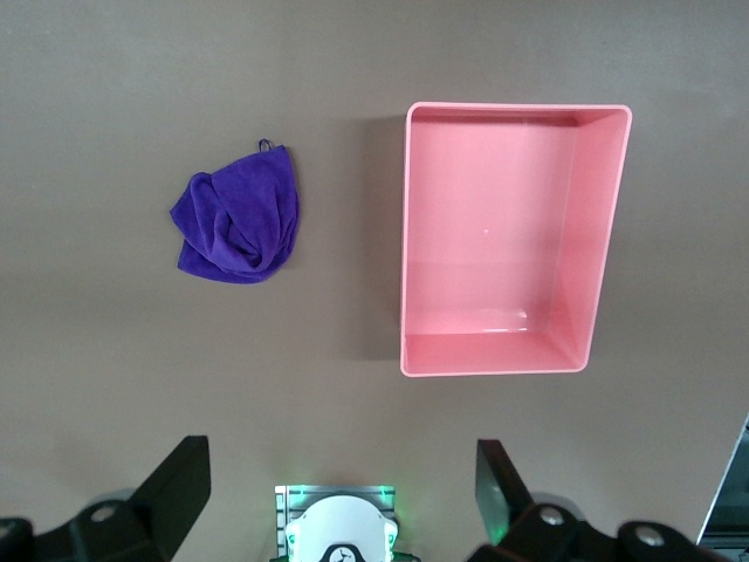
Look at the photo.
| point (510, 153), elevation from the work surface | 0.000 meters |
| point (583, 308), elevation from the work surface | 0.074 meters |
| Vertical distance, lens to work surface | 0.591 meters |
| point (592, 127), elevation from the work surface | 0.030 meters |
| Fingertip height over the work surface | 0.457 meters |
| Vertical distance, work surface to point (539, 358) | 0.073 meters |
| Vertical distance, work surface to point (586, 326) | 0.085 meters |
